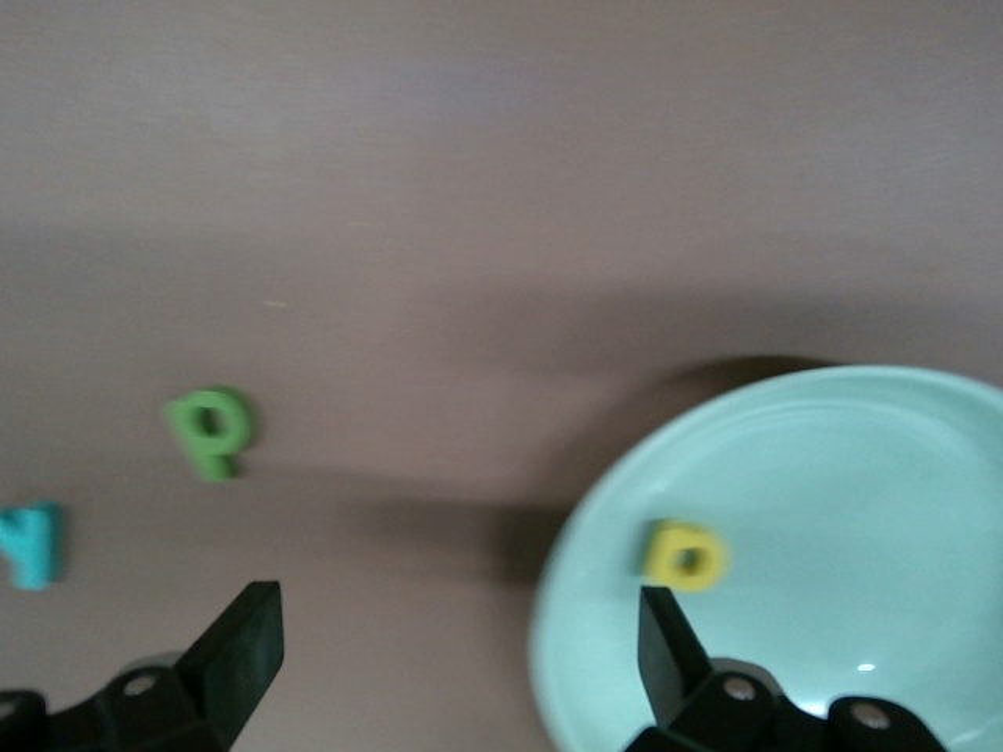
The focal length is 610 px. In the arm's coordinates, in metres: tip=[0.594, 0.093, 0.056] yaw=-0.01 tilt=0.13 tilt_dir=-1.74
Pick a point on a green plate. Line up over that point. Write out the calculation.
Green plate: at (848, 484)
Going straight down, the gripper lands at: (477, 501)
Offset right in the image ≈ 0.131 m
Offset up in the image ≈ 0.009 m
Image right, in the arm's axes = (cos(yaw), sin(yaw)) = (cos(-0.01), sin(-0.01)) = (1.000, -0.010)
Image up, in the arm's axes = (-sin(yaw), cos(yaw)) = (0.010, 1.000)
Move = offset right × image right + offset up × image up = 0.131 × (1.000, -0.010) + 0.009 × (0.010, 1.000) = (0.131, 0.008) m
New position = tip + move = (0.594, 0.093) + (0.131, 0.008) = (0.725, 0.101) m
Distance to move = √(0.131² + 0.008²) = 0.131 m
Lined up before moving (within 0.02 m)? 0.131 ≥ 0.02, so no
